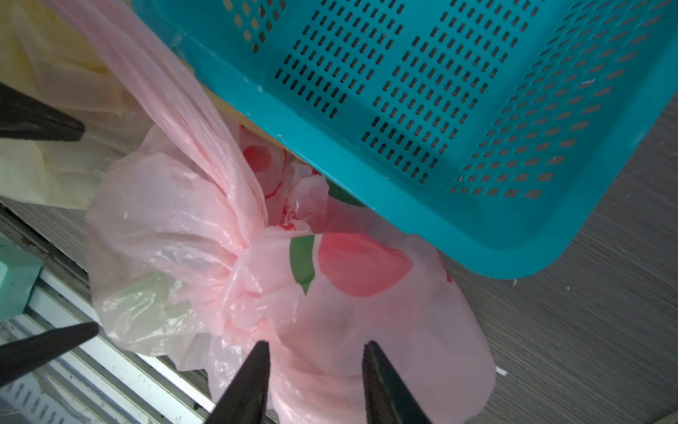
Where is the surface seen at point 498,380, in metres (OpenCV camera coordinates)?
(0.134, 0.133, 0.218)

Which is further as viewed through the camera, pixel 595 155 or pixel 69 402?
pixel 69 402

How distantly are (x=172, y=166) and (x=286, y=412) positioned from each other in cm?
12.3

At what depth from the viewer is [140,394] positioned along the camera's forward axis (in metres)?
0.24

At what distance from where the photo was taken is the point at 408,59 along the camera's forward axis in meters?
0.21

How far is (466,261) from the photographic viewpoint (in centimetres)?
12.3

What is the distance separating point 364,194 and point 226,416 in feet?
0.31

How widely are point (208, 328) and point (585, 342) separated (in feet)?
0.95

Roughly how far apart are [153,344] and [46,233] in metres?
0.24

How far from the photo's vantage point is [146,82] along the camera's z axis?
10.6 centimetres

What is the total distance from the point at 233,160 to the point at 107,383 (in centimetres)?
28.8

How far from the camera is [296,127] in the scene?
0.12 metres

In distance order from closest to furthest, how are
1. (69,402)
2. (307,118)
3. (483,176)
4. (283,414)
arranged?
(283,414), (307,118), (483,176), (69,402)

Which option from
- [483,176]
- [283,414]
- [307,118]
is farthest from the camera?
[483,176]

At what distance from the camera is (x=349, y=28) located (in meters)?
0.21

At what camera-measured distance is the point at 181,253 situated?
0.13 m

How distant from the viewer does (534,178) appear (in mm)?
143

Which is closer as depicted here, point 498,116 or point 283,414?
point 283,414

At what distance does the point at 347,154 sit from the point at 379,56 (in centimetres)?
13.8

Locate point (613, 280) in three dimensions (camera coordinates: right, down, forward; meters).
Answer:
(0.224, 0.052, 0.216)

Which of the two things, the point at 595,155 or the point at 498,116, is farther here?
the point at 498,116

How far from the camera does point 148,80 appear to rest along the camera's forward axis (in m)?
0.11

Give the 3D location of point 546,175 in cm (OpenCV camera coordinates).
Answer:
(11.0, -1.8, 13.8)
